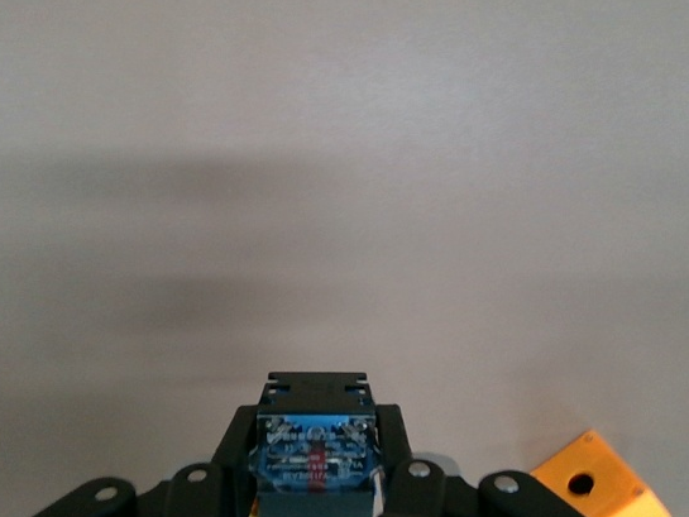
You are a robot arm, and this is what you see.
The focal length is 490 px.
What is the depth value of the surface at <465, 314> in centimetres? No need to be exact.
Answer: The surface at <465, 314> sits 37 centimeters from the camera.
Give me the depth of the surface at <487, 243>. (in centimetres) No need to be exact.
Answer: The range from the camera to the surface at <487, 243> is 36 centimeters.
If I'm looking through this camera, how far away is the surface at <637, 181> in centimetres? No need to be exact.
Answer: From the viewpoint of this photo, the surface at <637, 181> is 35 centimeters away.
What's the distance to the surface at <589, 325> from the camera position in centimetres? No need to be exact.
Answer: The range from the camera to the surface at <589, 325> is 38 centimeters.
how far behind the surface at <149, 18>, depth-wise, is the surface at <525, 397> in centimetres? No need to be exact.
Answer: Subtracting the depth of the surface at <149, 18> from that of the surface at <525, 397> gives 8 centimeters.
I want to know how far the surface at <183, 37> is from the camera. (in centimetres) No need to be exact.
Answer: The estimated depth of the surface at <183, 37> from the camera is 31 centimeters.
